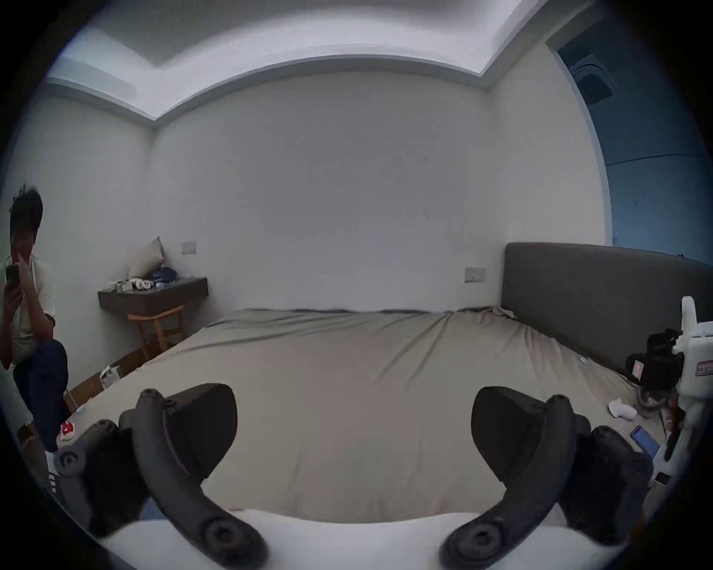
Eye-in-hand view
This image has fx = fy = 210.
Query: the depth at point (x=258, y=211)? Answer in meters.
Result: The camera is 1.30 metres from point (x=258, y=211).
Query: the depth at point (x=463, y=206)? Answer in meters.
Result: The camera is 1.27 metres from point (x=463, y=206).
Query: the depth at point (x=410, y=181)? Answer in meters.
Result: The camera is 1.25 metres from point (x=410, y=181).
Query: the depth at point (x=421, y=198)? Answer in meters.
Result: The camera is 1.27 metres from point (x=421, y=198).
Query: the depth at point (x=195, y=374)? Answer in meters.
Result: The camera is 0.59 metres from point (x=195, y=374).
